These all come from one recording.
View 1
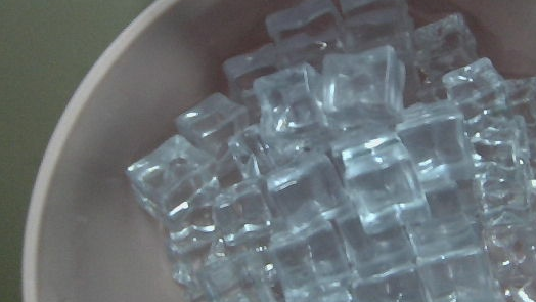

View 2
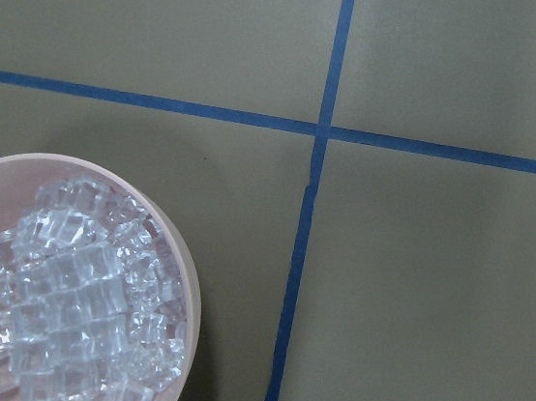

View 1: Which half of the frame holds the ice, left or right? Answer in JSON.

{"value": "right"}

